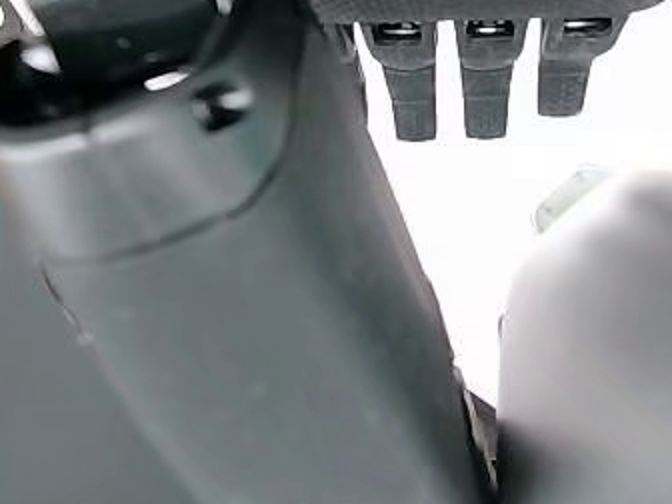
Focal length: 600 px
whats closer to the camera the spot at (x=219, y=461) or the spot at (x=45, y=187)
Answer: Closer: the spot at (x=45, y=187)
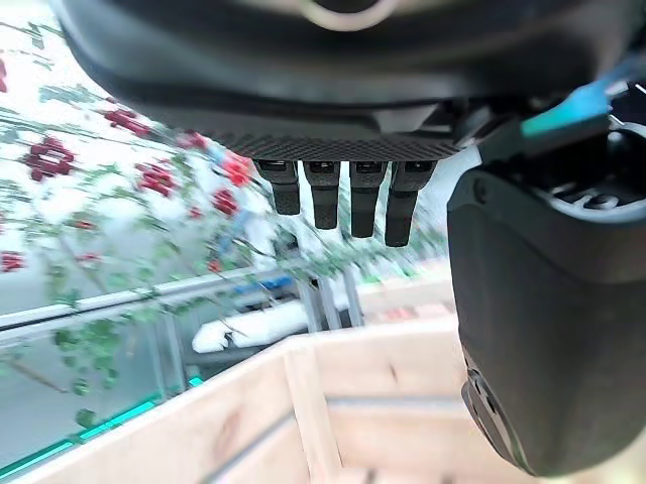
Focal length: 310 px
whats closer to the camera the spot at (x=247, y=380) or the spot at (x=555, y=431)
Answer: Closer: the spot at (x=555, y=431)
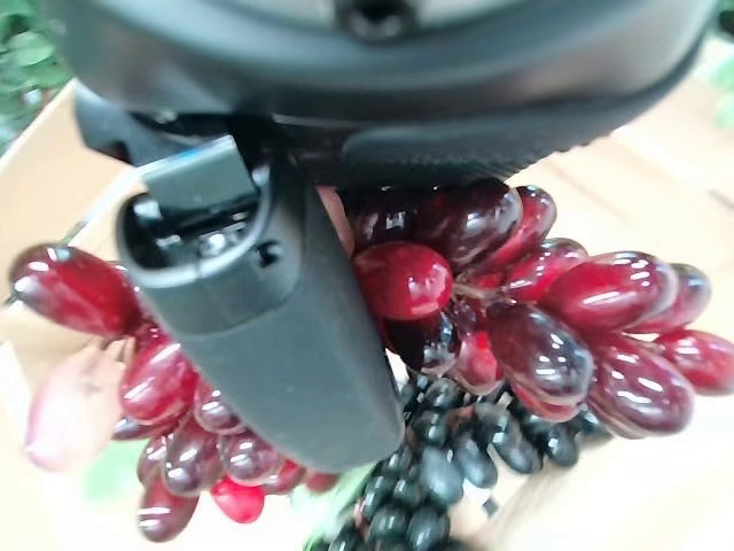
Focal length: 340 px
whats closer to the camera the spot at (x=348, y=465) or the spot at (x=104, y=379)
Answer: Closer: the spot at (x=348, y=465)
